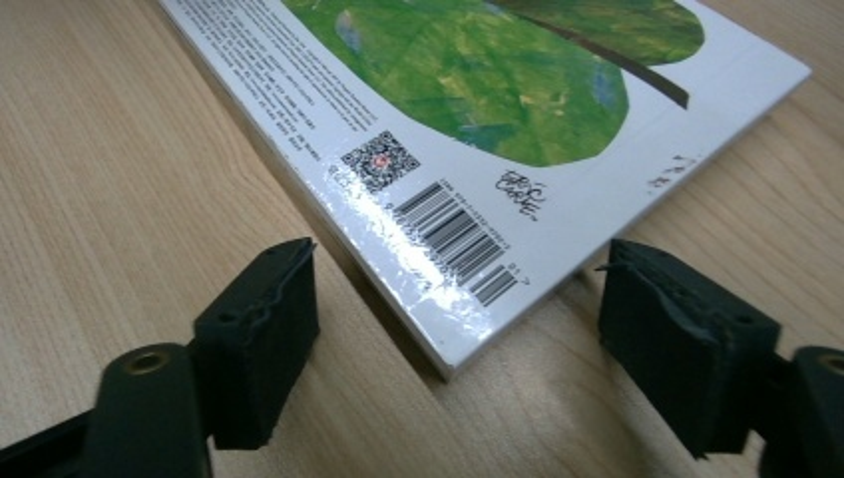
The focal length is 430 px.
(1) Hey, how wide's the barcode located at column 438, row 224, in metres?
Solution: roughly 0.013 metres
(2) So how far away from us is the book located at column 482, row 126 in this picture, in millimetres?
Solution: roughly 116 millimetres
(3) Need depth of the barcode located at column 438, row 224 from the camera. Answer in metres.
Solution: roughly 0.104 metres
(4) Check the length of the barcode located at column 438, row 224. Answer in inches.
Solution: roughly 1.0 inches
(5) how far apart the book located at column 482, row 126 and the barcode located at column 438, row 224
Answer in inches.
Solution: roughly 1.2 inches
